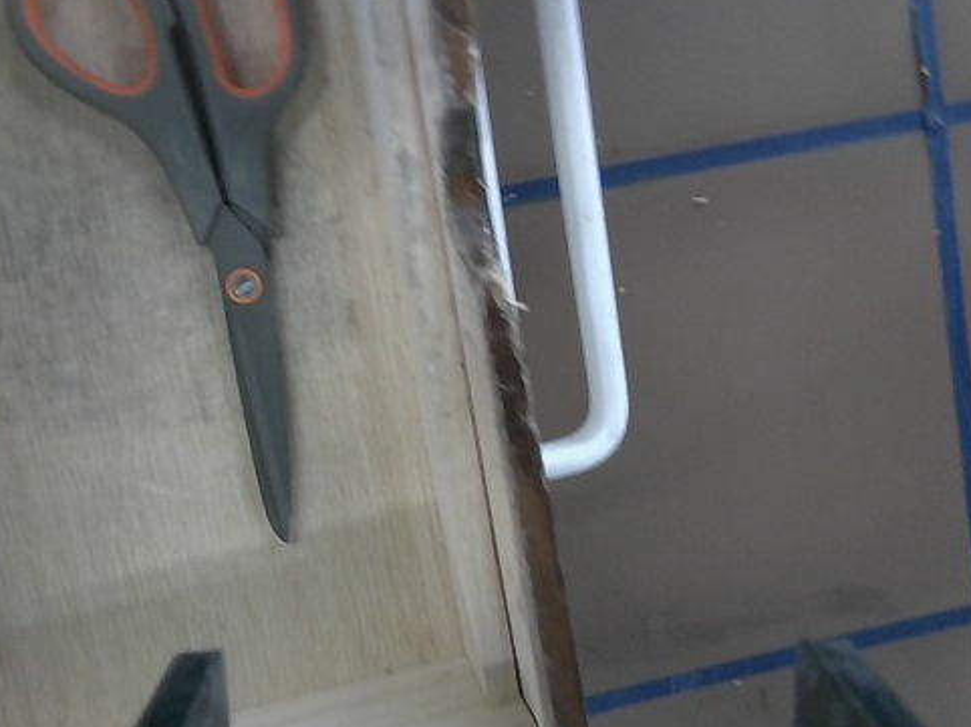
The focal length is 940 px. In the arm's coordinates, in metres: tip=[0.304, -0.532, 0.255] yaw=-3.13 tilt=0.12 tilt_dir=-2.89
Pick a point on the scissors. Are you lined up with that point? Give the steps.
Scissors: pixel (200, 81)
Spot straight below the gripper: (427, 484)
Gap right in the picture ≈ -0.064 m
Gap up in the picture ≈ 0.122 m
Picture right, in the arm's axes = (cos(yaw), sin(yaw)) = (cos(-3.13), sin(-3.13)) = (-1.000, -0.012)
Picture up, in the arm's axes = (-sin(yaw), cos(yaw)) = (0.012, -1.000)
Move = gap right × picture right + gap up × picture up = -0.064 × (-1.000, -0.012) + 0.122 × (0.012, -1.000) = (0.065, -0.121) m
Goal = tip + move = (0.304, -0.532) + (0.065, -0.121) = (0.369, -0.653) m
Length of the move = √(0.065² + (-0.121)²) = 0.137 m
Lined up (within 0.02 m)? 0.137 ≥ 0.02, so no
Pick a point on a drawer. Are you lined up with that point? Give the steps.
Drawer: pixel (17, 440)
Spot straight below the gripper: (427, 484)
Gap right in the picture ≈ -0.122 m
Gap up in the picture ≈ 0.019 m
Picture right, in the arm's axes = (cos(yaw), sin(yaw)) = (cos(-3.13), sin(-3.13)) = (-1.000, -0.012)
Picture up, in the arm's axes = (-sin(yaw), cos(yaw)) = (0.012, -1.000)
Move = gap right × picture right + gap up × picture up = -0.122 × (-1.000, -0.012) + 0.019 × (0.012, -1.000) = (0.122, -0.018) m
Goal = tip + move = (0.304, -0.532) + (0.122, -0.018) = (0.426, -0.550) m
Length of the move = √(0.122² + (-0.018)²) = 0.123 m
Lined up (within 0.02 m)? 0.123 ≥ 0.02, so no
